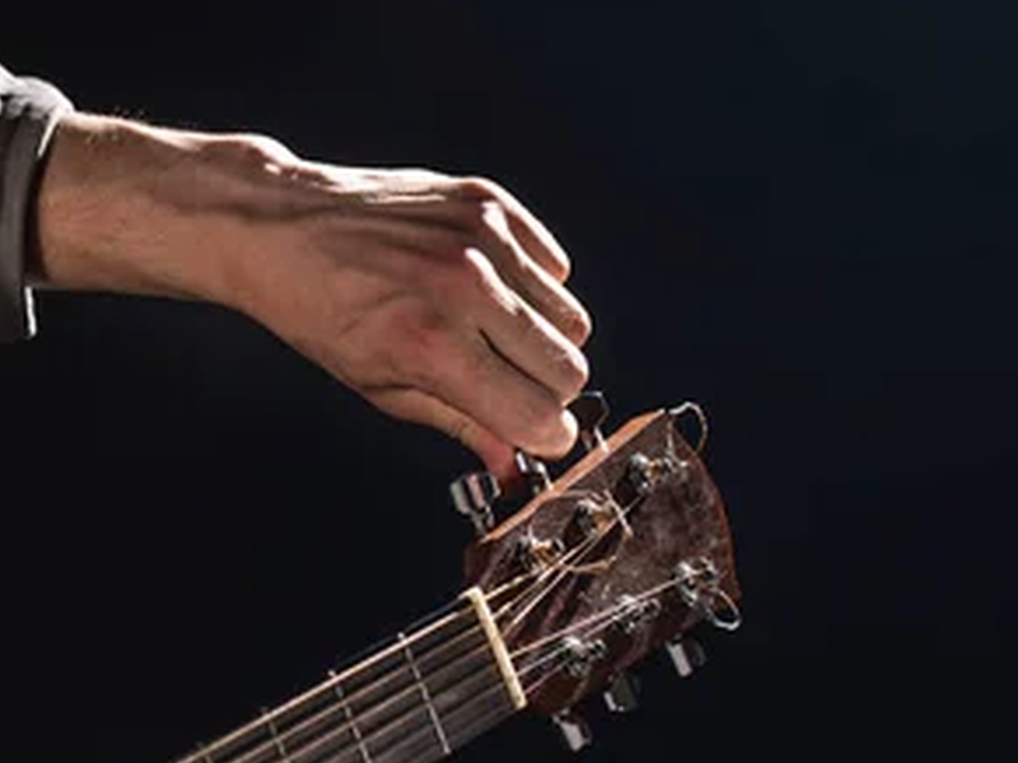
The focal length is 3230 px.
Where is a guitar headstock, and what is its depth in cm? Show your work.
Position in the image: (603, 561)
Opposite edges: (536, 708), (676, 407)
Span in the image = sqrt((676 - 536)**2 + (708 - 407)**2) = 332 px
True span ~ 14.0 cm
Depth = focal length * true span / span in the image = 3230 * 14.0 / 332 = 136.2 cm
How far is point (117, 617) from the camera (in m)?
1.84
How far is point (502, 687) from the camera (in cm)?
134.0
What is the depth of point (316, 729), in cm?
129.0
